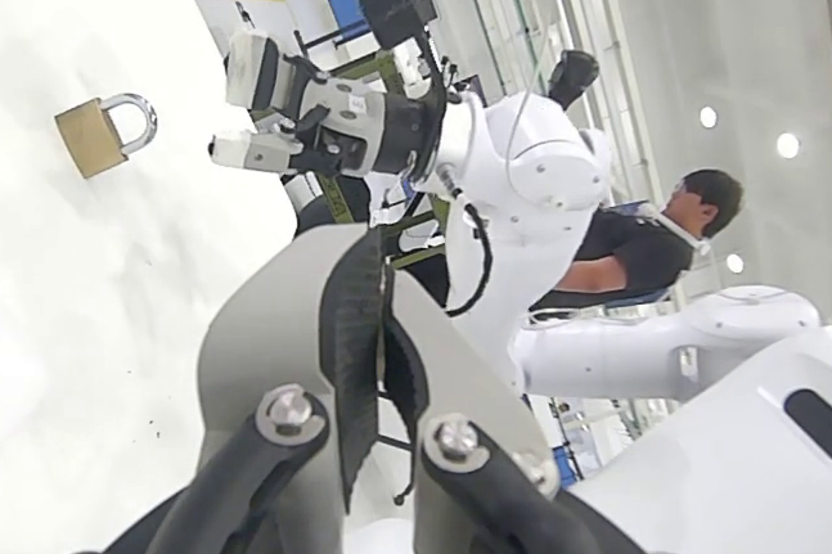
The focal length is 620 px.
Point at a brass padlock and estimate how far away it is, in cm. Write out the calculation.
Location: (89, 130)
Edge pixels: (97, 99), (124, 159)
Size in pixels = √((124 - 97)² + (159 - 99)²) = 66 px
True size ≈ 4.1 cm
Distance from the camera = focal length × true size / size in pixels = 620 × 4.1 / 66 = 38.5 cm
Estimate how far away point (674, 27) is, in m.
5.143
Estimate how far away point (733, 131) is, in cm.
508.5
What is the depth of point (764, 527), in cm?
35.6
